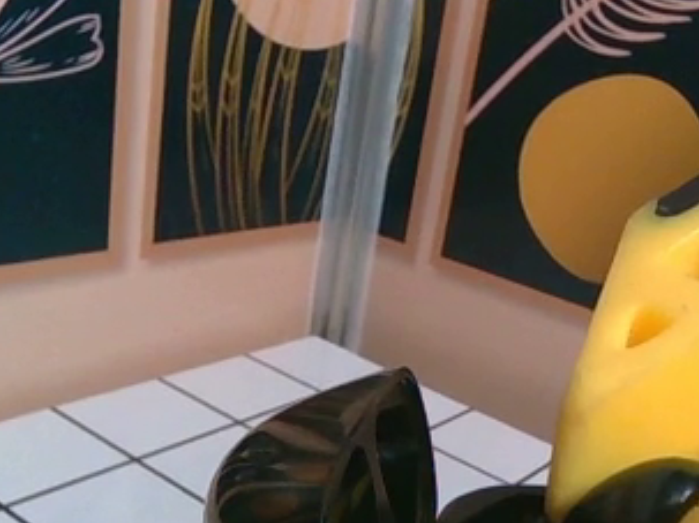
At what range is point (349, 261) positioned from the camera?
943mm

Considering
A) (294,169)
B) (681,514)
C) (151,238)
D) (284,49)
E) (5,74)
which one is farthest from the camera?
(294,169)

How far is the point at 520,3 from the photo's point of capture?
81.5cm

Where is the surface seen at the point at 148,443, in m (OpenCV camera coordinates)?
(-0.146, 0.135, 0.682)

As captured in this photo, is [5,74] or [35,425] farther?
[35,425]

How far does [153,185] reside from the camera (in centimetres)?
75.8

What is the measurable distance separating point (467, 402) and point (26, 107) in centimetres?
47.0

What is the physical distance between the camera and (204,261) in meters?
0.823

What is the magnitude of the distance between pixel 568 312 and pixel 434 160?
0.645ft

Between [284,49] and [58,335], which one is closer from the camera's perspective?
[58,335]

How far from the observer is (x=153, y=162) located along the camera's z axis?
2.470 ft

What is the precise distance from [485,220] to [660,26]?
23.1 cm

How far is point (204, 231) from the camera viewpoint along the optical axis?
81.5cm

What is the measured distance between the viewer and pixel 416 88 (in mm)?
891

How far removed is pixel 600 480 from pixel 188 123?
2.353 feet

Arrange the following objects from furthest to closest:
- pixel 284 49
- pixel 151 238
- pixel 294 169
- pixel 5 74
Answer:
pixel 294 169
pixel 284 49
pixel 151 238
pixel 5 74

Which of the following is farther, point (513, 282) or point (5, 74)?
point (513, 282)

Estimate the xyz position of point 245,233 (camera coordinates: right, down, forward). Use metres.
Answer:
(-0.091, -0.023, 0.853)

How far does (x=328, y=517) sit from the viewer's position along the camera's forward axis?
0.070m

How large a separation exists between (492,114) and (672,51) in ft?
0.568

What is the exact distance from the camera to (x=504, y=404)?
0.866 m

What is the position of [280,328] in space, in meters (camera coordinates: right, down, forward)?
(-0.067, 0.068, 0.931)

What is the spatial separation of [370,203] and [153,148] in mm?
249
